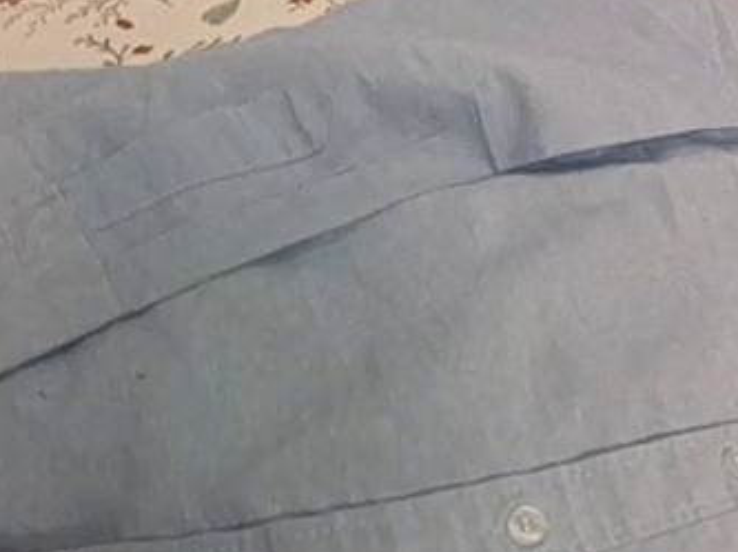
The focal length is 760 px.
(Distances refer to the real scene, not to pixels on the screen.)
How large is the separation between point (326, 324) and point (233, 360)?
3.2cm

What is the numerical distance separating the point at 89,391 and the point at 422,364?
0.330 ft

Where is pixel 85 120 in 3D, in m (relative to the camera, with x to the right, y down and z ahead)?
(-0.106, -0.061, 0.270)

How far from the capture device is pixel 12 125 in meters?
0.271

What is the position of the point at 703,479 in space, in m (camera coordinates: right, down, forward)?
(0.110, 0.063, 0.224)

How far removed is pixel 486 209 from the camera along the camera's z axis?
0.276 meters

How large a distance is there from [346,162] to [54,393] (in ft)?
0.446

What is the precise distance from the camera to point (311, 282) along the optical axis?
244 mm

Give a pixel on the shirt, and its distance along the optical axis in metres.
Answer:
[455,349], 0.237 metres

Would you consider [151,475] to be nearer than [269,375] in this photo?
Yes

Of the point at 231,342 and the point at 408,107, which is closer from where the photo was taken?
the point at 231,342

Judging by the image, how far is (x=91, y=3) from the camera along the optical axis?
333mm

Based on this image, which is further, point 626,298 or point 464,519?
point 626,298

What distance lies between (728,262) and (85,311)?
0.242 metres

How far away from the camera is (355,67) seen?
0.930 feet

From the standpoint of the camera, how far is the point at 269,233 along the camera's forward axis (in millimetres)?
253

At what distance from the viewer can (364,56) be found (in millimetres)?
286

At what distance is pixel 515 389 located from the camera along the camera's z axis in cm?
23.3
